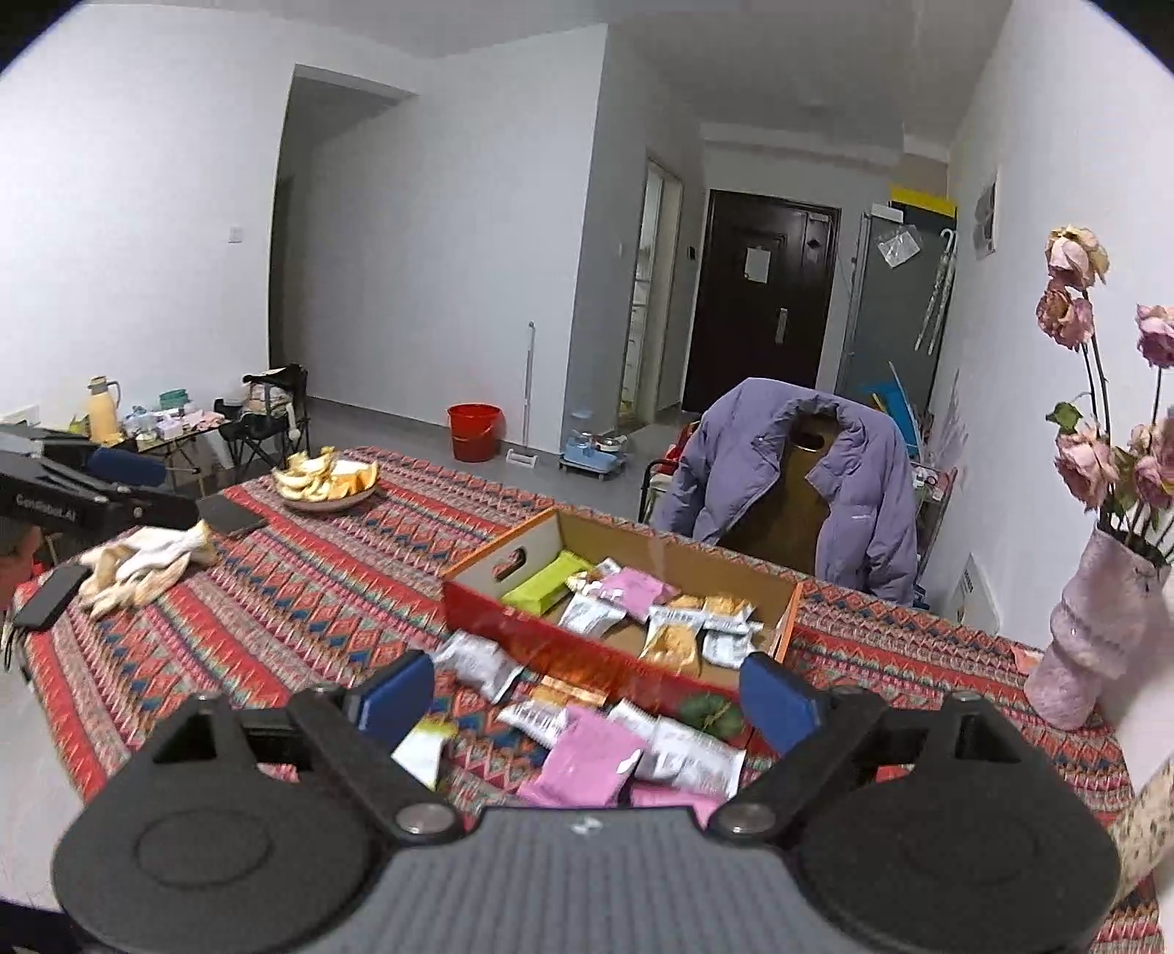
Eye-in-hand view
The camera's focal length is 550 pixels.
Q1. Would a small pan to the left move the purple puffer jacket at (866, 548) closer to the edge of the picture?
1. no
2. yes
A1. 2. yes

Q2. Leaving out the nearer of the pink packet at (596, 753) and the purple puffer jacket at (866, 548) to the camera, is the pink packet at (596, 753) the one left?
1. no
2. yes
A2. 1. no

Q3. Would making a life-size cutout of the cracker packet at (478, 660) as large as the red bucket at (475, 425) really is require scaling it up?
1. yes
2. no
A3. 1. yes

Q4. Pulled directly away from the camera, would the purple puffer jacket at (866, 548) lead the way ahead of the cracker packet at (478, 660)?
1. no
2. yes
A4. 2. yes

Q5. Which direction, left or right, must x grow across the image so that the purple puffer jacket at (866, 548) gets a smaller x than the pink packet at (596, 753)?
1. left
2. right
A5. 1. left

